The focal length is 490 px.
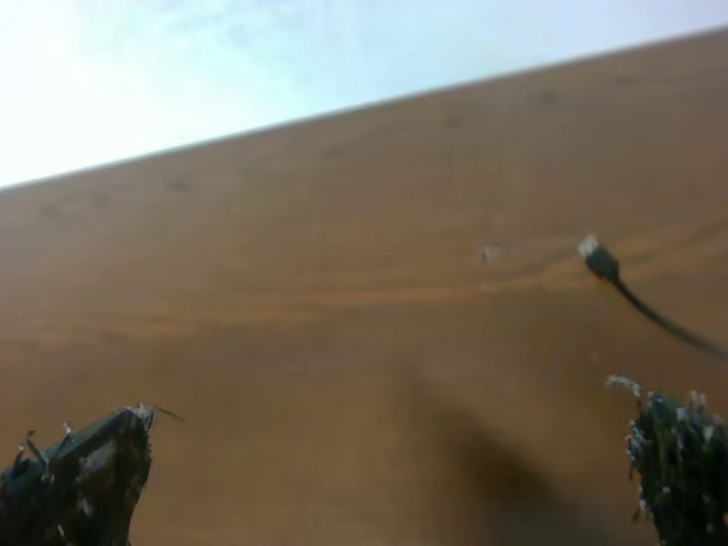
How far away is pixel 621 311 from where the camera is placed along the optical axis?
283mm

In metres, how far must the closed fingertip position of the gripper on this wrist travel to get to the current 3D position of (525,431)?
0.177

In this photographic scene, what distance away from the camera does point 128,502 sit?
0.086 metres

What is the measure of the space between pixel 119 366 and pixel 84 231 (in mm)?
268

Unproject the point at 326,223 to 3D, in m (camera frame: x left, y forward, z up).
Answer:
(0.033, 0.440, 0.044)

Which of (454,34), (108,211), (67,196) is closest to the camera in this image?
(454,34)

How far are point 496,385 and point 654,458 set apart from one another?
18.6 centimetres

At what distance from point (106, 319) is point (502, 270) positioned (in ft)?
1.085

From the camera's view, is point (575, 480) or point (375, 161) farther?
point (375, 161)

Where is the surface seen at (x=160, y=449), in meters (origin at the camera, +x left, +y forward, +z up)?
(0.125, 0.303, -0.108)

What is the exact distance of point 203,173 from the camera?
599 mm

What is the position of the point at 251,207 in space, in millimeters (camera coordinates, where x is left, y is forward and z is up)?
(115, 504, 67)

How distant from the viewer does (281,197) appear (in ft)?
1.637

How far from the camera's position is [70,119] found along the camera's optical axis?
2.219 ft

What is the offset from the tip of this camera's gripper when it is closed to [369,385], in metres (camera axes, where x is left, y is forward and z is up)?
(-0.001, 0.200, -0.033)

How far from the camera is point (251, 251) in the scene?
0.443 metres

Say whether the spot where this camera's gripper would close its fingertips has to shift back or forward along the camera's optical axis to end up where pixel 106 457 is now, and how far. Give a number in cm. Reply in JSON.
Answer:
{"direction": "back", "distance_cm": 1.7}

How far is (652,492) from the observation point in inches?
3.48

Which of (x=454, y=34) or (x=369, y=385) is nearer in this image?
(x=369, y=385)

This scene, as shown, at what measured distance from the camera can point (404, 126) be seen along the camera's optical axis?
0.542 m

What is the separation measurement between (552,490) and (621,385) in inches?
2.67

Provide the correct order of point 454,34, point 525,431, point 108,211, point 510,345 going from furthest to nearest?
point 108,211, point 454,34, point 510,345, point 525,431

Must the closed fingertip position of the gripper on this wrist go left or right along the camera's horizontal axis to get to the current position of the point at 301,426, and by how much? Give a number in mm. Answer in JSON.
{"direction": "left", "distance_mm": 38}

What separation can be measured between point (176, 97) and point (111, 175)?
147mm

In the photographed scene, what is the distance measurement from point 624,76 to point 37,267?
650 millimetres

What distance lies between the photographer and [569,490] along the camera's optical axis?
0.220 m

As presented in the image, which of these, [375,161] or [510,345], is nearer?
[510,345]
